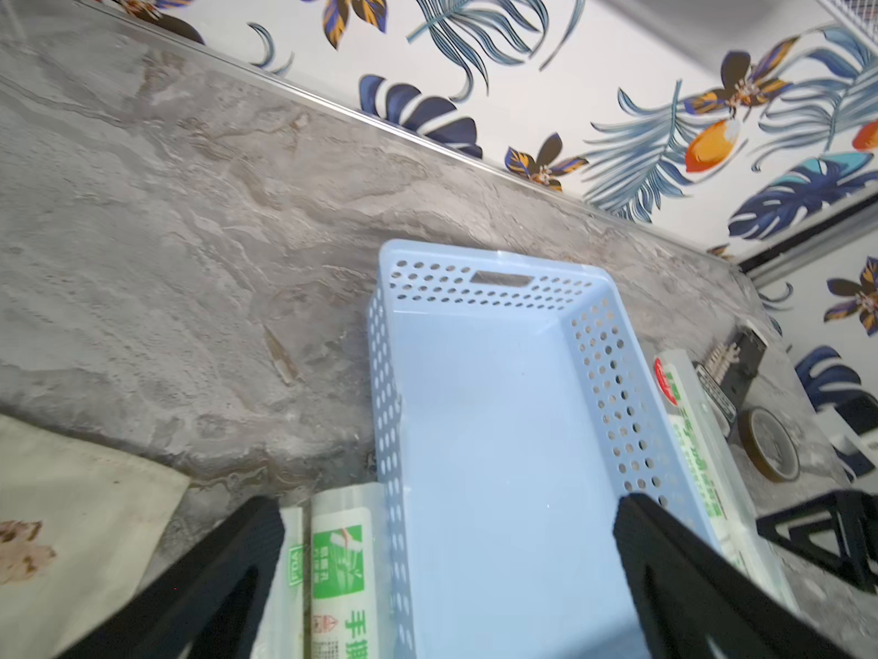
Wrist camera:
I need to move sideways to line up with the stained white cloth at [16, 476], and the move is 0.23 m to the left.
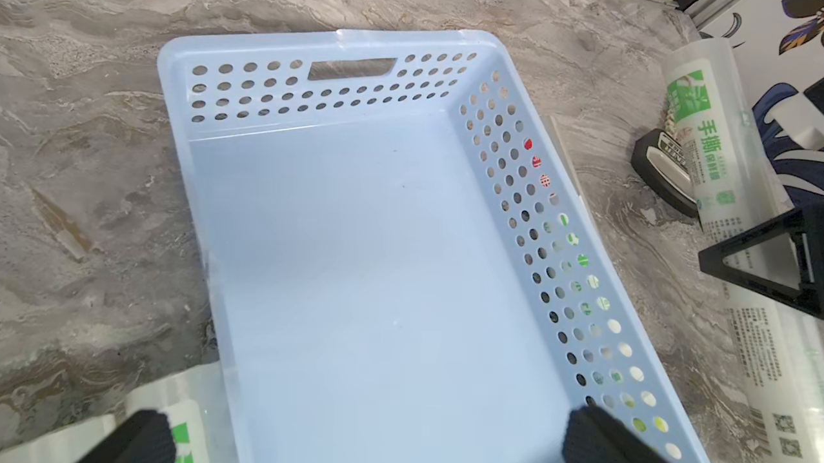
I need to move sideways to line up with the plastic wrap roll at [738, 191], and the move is 0.28 m to the right.
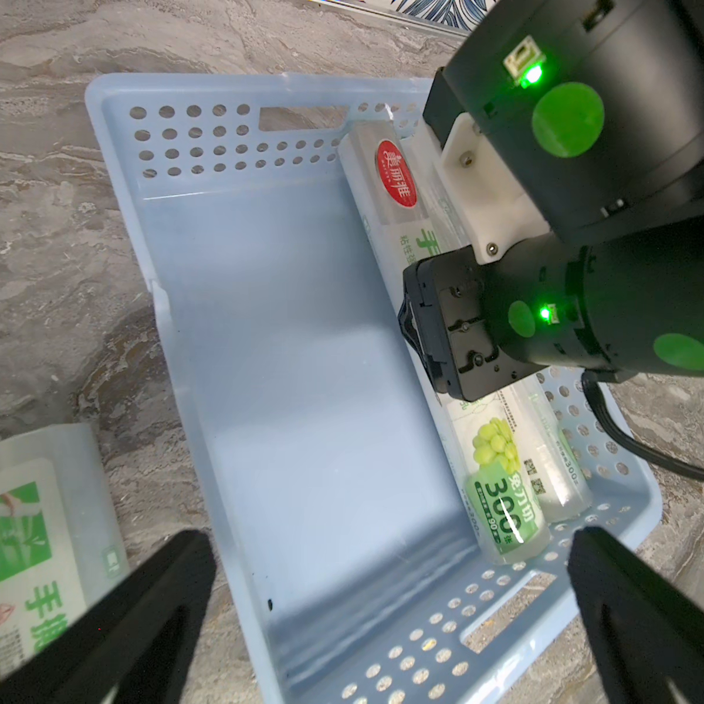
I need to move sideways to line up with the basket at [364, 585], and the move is 0.02 m to the left.
